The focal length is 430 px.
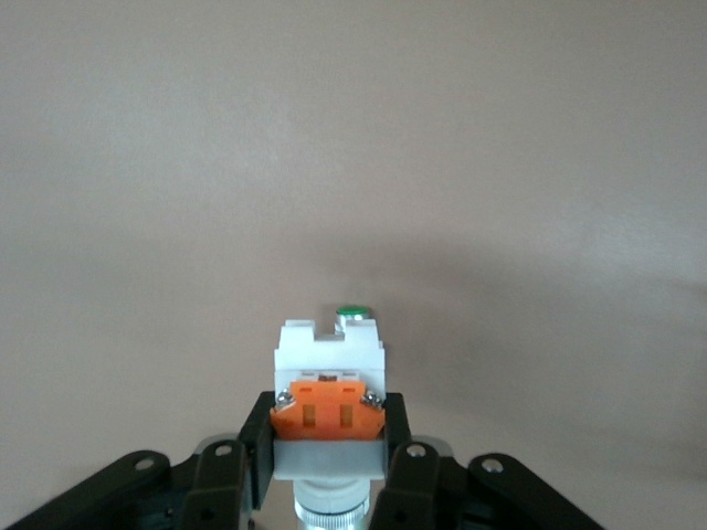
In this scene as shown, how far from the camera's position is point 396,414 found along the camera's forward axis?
0.461ft

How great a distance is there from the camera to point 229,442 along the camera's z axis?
4.71 inches

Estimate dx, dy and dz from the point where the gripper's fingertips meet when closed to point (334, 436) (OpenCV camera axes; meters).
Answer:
(0.003, -0.008, -0.026)

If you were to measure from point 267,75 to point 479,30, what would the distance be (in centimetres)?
16.7

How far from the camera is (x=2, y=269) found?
13.60 inches

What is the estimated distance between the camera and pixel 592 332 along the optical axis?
0.36m

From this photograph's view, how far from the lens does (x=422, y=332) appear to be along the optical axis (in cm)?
36.0

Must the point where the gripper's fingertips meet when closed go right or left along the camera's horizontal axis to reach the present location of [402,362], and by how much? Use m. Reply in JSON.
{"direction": "right", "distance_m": 0.049}

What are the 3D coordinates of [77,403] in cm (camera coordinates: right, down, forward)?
(-23.9, 11.5, 36.3)

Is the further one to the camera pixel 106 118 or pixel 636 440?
pixel 636 440

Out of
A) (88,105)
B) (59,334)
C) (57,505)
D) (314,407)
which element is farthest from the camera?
(59,334)

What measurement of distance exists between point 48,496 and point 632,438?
0.52 m

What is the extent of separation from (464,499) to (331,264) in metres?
0.26

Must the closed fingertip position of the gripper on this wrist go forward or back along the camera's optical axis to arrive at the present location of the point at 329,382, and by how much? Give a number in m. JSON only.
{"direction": "back", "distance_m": 0.027}

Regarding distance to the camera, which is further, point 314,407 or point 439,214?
point 439,214

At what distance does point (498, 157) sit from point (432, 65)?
8.8 cm

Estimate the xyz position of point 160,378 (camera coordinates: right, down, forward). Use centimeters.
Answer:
(-16.6, 9.2, 36.1)

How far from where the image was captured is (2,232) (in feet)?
1.12

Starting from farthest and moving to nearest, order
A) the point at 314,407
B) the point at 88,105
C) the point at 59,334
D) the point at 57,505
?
the point at 59,334 > the point at 88,105 > the point at 314,407 > the point at 57,505

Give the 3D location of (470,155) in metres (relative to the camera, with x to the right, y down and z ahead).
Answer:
(0.090, -0.091, 0.340)

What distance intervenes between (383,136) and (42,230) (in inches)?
11.19

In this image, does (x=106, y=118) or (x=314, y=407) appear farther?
(x=106, y=118)

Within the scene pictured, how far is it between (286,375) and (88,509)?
0.06m

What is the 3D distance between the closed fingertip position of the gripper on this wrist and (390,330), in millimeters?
199

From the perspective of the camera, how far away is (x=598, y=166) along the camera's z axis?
343 mm

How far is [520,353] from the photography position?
0.36 meters

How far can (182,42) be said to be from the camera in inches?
12.75
